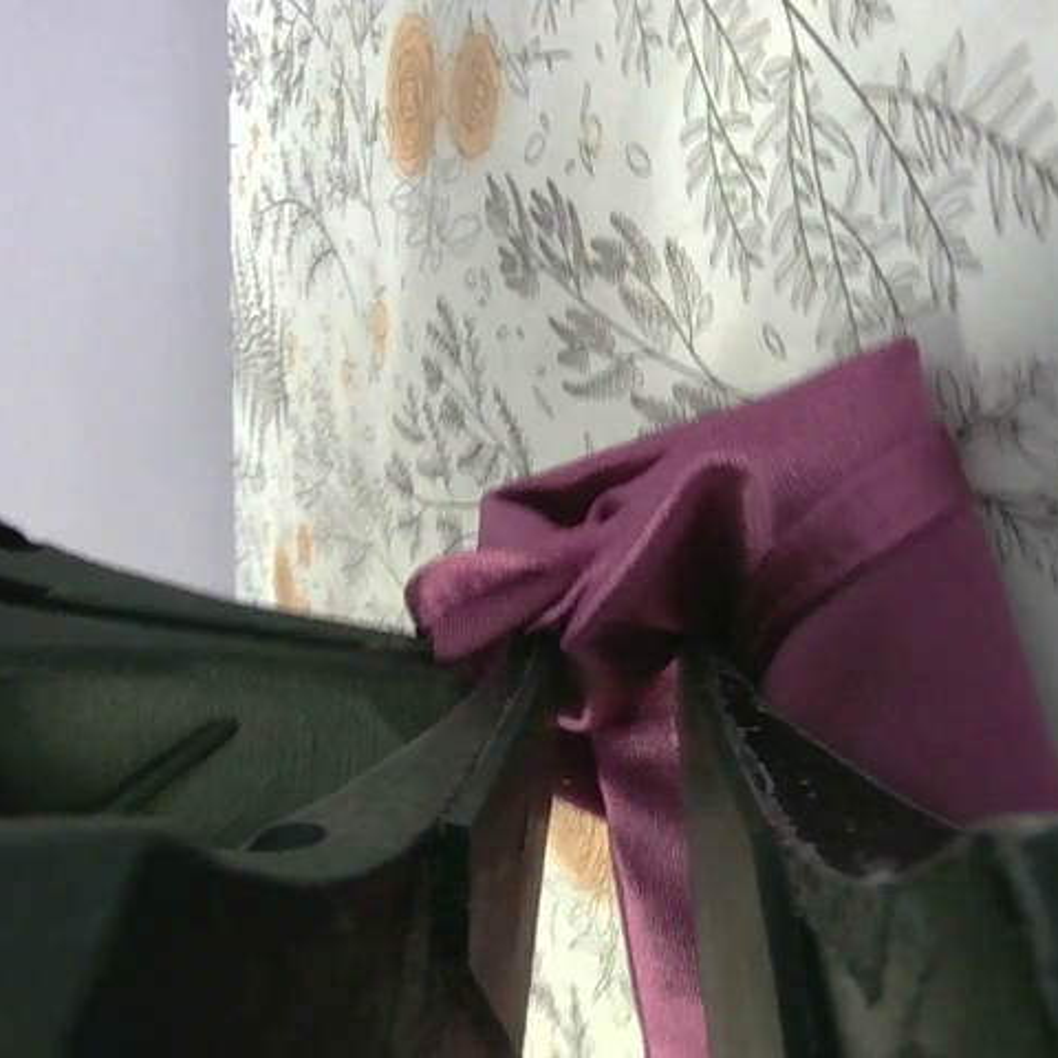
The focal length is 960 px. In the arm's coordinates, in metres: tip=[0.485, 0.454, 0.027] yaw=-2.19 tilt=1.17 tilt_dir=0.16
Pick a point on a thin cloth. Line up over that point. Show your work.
Thin cloth: pixel (772, 530)
Going straight down, the gripper lands at: (616, 657)
Gap right in the picture ≈ 0.036 m
Gap up in the picture ≈ 0.025 m
Picture right, in the arm's axes = (cos(yaw), sin(yaw)) = (cos(-2.19), sin(-2.19)) = (-0.580, -0.814)
Picture up, in the arm's axes = (-sin(yaw), cos(yaw)) = (0.814, -0.580)
Move = gap right × picture right + gap up × picture up = 0.036 × (-0.580, -0.814) + 0.025 × (0.814, -0.580) = (-0.001, -0.044) m
Goal = tip + move = (0.485, 0.454) + (-0.001, -0.044) = (0.484, 0.410) m
Length of the move = √((-0.001)² + (-0.044)²) = 0.044 m
Lined up before moving (within 0.02 m)? 0.044 ≥ 0.02, so no
